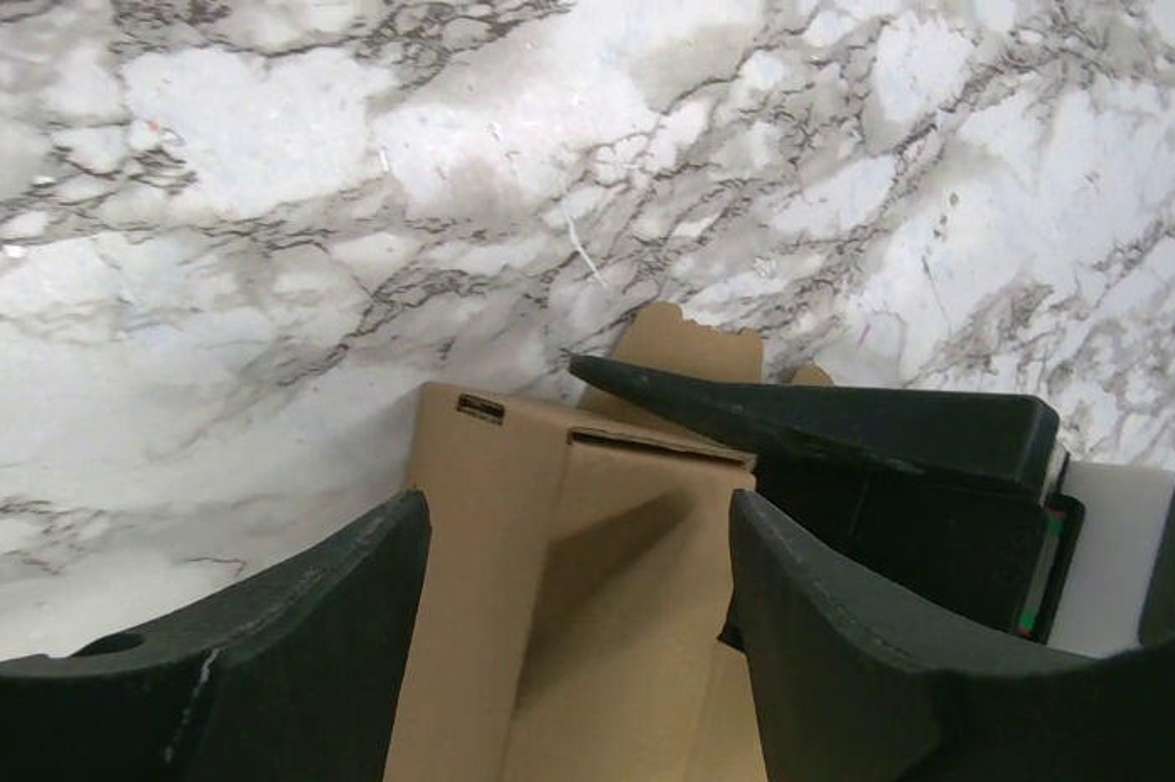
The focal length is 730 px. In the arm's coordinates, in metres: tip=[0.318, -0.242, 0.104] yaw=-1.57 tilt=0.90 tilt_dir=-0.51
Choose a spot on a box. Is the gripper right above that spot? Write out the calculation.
Box: at (577, 707)
Spot straight below the gripper: (576, 505)
Error right in the picture ≈ -0.001 m
Error up in the picture ≈ -0.043 m
Picture right, in the arm's axes = (cos(yaw), sin(yaw)) = (cos(-1.57), sin(-1.57)) = (0.001, -1.000)
Picture up, in the arm's axes = (-sin(yaw), cos(yaw)) = (1.000, 0.001)
Move = error right · picture right + error up · picture up = -0.001 · (0.001, -1.000) + (-0.043) · (1.000, 0.001) = (-0.043, 0.001) m
Goal = tip + move = (0.318, -0.242) + (-0.043, 0.001) = (0.275, -0.241) m
Distance to move = √((-0.043)² + 0.001²) = 0.043 m
Lined up (within 0.02 m)? 0.043 ≥ 0.02, so no
